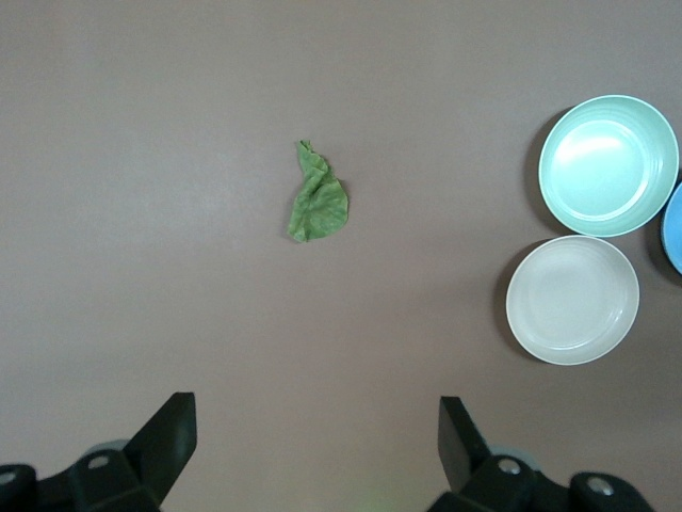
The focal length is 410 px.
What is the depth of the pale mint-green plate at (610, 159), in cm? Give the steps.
Physical size ≈ 19.6 cm
Edges: (609, 96), (609, 236)
Size in pixels = 236 - 96 = 140 px
Distance = focal length · physical size / size in pixels = 410 · 19.6 / 140 = 57.4 cm
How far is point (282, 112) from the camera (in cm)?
59.9
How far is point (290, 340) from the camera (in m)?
0.647
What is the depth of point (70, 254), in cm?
63.1
